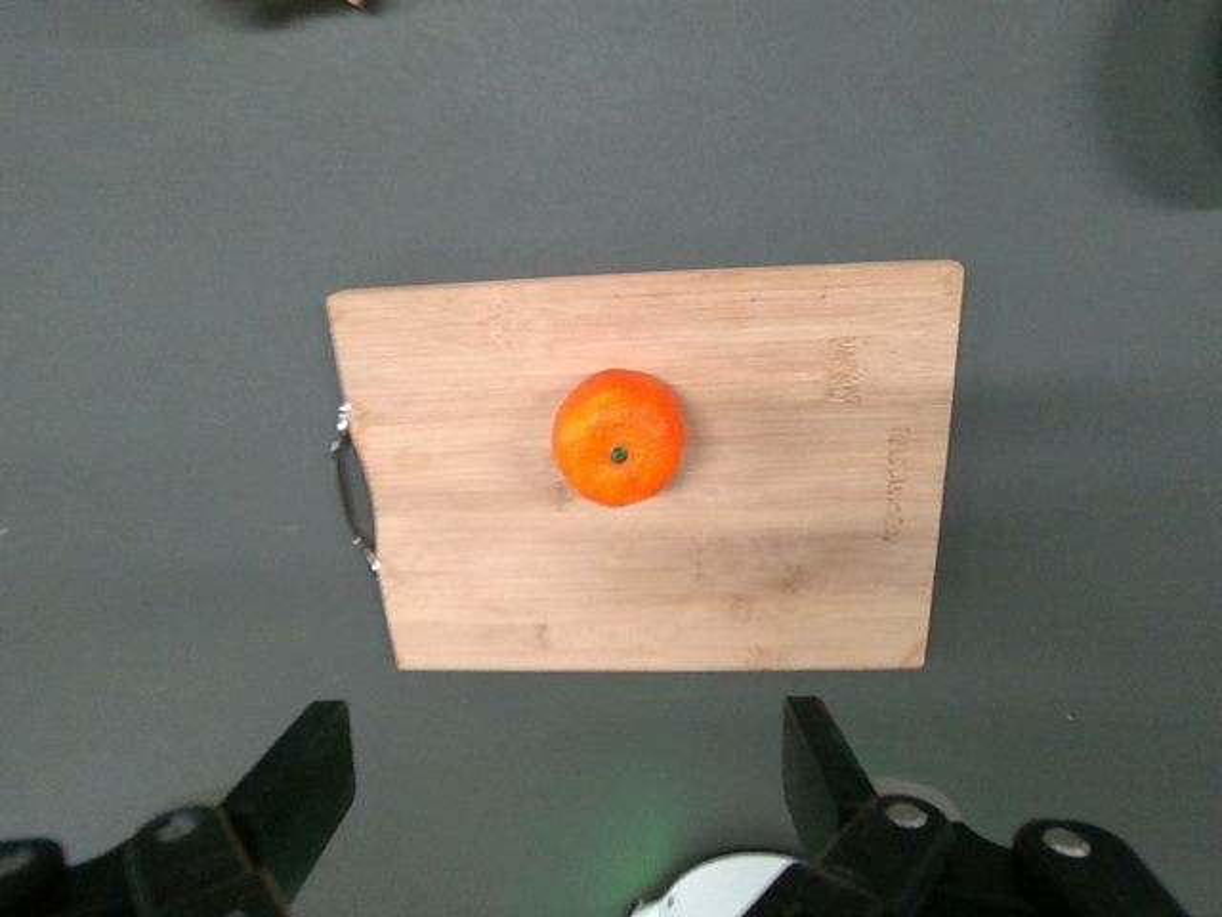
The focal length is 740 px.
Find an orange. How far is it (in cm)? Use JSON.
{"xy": [617, 430], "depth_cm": 35.2}
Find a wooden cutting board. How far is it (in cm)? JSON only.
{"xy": [787, 549], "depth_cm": 42.6}
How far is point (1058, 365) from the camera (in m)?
0.392
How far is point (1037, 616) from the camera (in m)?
0.442
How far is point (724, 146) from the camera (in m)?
0.368
